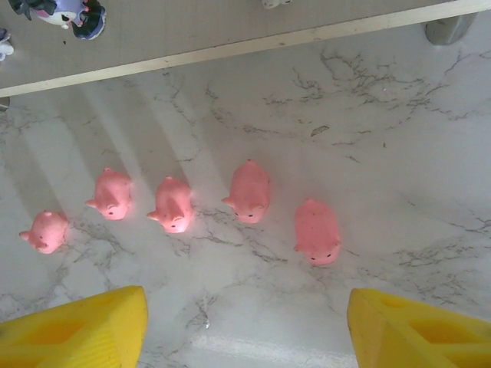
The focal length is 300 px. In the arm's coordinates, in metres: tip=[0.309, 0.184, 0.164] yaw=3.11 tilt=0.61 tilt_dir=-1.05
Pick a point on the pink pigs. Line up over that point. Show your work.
Pink pigs: at (249, 191)
Spot straight below the gripper: (309, 252)
Offset right in the image ~ -0.044 m
Offset up in the image ~ 0.043 m
Image right, in the arm's axes = (cos(yaw), sin(yaw)) = (cos(3.11), sin(3.11)) = (-1.000, 0.032)
Image up, in the arm's axes = (-sin(yaw), cos(yaw)) = (-0.032, -1.000)
Move = offset right * image right + offset up * image up = -0.044 * (-1.000, 0.032) + 0.043 * (-0.032, -1.000) = (0.043, -0.044) m
New position = tip + move = (0.309, 0.184) + (0.043, -0.044) = (0.352, 0.140) m
Distance to move = sqrt(0.043**2 + (-0.044)**2) = 0.062 m
Already lined up (within 0.02 m)? 0.062 >= 0.02, so no
